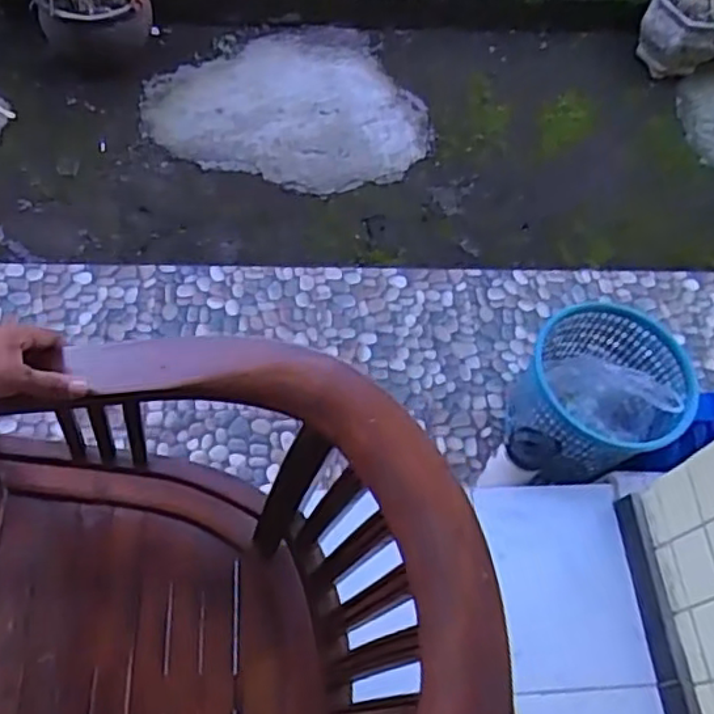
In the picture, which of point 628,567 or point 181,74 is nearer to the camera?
point 628,567

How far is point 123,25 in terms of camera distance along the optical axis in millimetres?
2032

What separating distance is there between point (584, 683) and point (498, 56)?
1.796 metres

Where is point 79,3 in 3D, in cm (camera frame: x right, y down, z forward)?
(-78.8, -100.4, 196.0)

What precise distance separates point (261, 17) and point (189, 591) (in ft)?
6.587

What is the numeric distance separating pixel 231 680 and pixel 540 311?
1253 mm

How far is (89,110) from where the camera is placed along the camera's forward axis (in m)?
2.135

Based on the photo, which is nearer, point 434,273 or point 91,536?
point 91,536

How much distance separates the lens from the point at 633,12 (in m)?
2.265

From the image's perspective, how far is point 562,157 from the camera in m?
2.162

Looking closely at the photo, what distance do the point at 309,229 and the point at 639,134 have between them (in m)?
1.011

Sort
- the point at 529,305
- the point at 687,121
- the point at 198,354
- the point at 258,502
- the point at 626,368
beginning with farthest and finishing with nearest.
the point at 687,121
the point at 529,305
the point at 626,368
the point at 258,502
the point at 198,354

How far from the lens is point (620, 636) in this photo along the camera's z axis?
1335 millimetres

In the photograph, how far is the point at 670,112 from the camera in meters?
2.216

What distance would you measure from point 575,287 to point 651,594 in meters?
0.798

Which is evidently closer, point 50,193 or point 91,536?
point 91,536

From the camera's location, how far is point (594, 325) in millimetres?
1582

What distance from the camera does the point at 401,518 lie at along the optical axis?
2.059 ft

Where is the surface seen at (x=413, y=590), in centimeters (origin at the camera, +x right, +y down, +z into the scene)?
(4.3, 18.4, 60.8)

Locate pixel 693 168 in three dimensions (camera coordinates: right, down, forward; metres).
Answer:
(0.971, -0.551, 2.171)

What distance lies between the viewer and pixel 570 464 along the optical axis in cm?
152.2

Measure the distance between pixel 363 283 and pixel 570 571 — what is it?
832mm

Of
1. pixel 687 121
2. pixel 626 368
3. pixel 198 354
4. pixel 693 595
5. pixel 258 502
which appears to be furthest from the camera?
pixel 687 121
